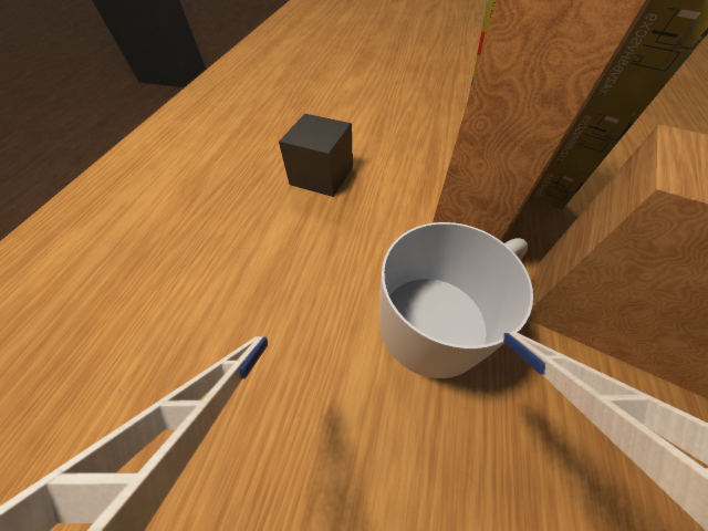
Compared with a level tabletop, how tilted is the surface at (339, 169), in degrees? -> 90
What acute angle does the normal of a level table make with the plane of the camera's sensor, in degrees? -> 55
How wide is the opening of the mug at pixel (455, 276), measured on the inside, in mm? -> 81
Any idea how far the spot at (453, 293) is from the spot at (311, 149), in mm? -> 175
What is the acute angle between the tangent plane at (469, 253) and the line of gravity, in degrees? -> 1
